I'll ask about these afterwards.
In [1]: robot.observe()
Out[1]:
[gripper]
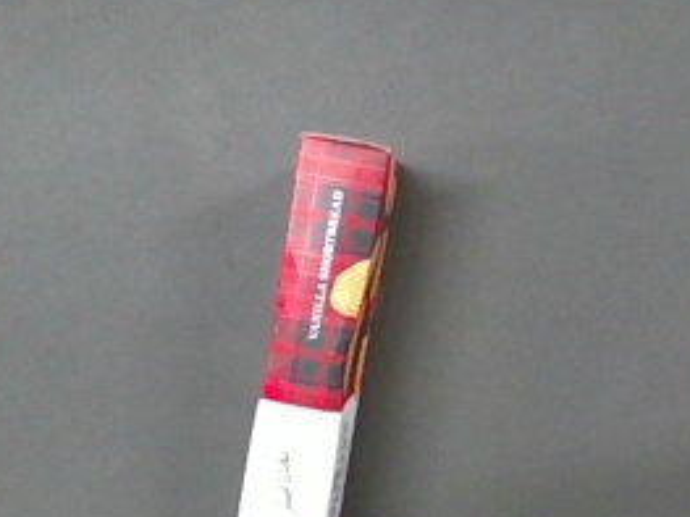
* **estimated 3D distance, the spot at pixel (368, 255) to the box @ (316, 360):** 5.3 cm
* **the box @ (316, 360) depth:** 46.5 cm
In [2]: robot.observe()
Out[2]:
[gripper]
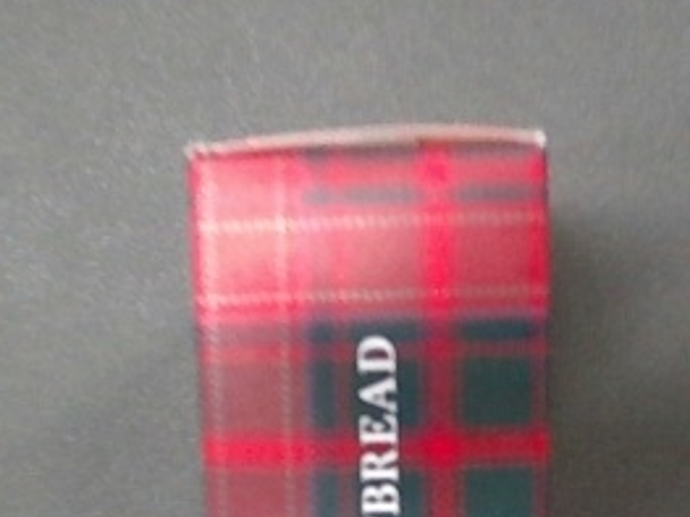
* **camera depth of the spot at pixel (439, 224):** 10.8 cm
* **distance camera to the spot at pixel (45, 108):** 22.6 cm
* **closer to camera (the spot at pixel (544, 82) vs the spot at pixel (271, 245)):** The spot at pixel (271, 245)
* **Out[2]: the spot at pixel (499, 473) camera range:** 10.8 cm
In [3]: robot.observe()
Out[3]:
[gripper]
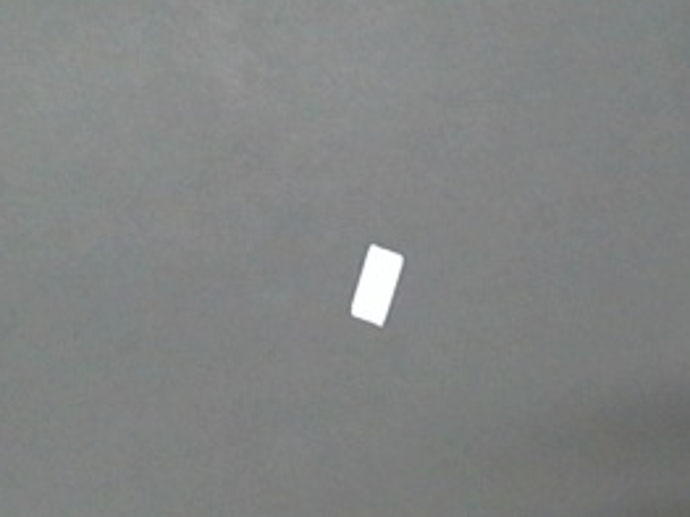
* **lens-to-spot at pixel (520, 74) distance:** 50.4 cm
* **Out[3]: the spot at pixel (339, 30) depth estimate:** 51.6 cm
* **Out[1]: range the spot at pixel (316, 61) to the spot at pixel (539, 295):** 17.3 cm
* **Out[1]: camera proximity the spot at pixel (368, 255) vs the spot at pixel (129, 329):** The spot at pixel (368, 255)
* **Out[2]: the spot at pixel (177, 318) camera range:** 22.1 cm
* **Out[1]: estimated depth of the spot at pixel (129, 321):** 57.7 cm
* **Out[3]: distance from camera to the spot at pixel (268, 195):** 52.9 cm
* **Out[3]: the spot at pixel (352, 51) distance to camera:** 51.6 cm
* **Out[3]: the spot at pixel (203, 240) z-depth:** 53.6 cm
